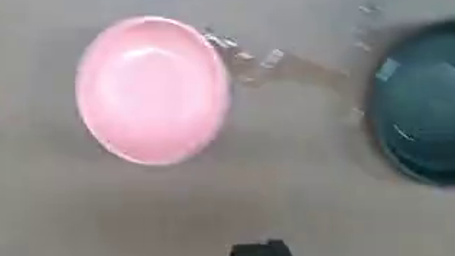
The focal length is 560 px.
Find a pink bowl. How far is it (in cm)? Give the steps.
Position in the image: (152, 81)
Endpoints: (98, 36), (206, 144)
Size in the image = sqrt((206 - 98)^2 + (144 - 36)^2) = 153 px
Real size: about 14.5 cm
Distance from the camera = focal length * real size / size in the image = 560 * 14.5 / 153 = 53.1 cm
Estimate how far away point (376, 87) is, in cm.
54.0
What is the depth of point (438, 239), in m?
0.567
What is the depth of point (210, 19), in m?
0.557
